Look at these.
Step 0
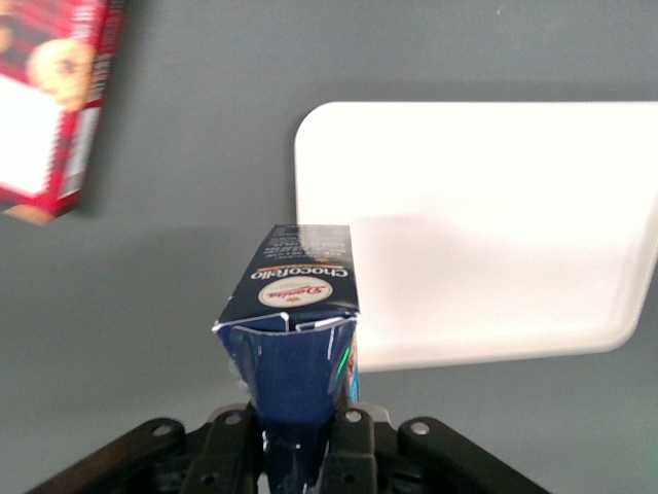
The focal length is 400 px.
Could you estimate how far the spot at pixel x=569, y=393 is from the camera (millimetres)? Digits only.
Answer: 419
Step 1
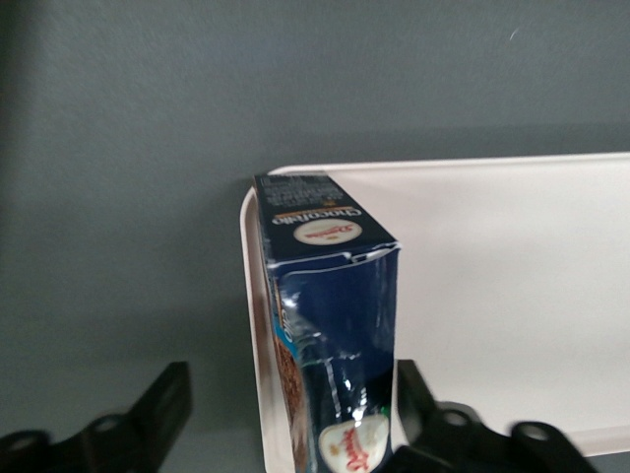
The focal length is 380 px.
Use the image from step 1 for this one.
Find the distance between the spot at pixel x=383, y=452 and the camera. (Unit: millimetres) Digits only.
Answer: 129
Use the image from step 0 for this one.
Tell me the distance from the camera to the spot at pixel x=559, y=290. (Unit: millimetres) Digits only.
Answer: 366
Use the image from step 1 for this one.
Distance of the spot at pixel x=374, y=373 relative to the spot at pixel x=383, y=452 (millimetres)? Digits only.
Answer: 33
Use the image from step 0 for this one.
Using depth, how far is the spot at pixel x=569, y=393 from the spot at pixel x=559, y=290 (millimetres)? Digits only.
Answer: 132
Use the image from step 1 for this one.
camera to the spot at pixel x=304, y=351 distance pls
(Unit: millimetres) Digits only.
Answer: 111
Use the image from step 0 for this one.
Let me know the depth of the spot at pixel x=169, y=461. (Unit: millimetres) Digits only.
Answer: 105
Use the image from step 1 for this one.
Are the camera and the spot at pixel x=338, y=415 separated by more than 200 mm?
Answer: no
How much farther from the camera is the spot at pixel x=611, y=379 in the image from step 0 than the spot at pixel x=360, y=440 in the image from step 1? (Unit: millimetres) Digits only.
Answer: 298
